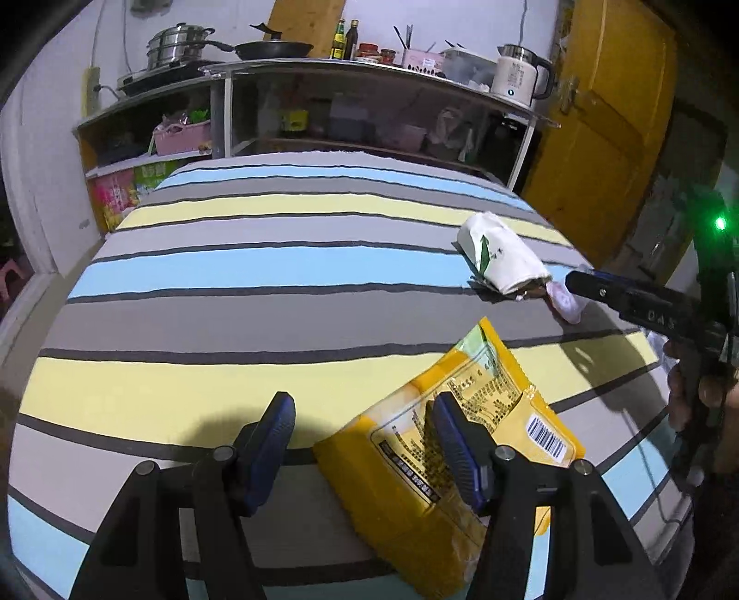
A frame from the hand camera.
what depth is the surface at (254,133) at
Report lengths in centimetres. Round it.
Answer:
91 centimetres
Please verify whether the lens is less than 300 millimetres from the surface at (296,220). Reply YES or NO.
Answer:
YES
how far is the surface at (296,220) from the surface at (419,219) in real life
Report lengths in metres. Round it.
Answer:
0.12 metres
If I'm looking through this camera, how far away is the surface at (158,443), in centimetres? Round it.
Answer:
10 centimetres
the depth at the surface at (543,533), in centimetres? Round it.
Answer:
8 centimetres
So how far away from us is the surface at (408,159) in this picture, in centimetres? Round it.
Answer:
108 centimetres
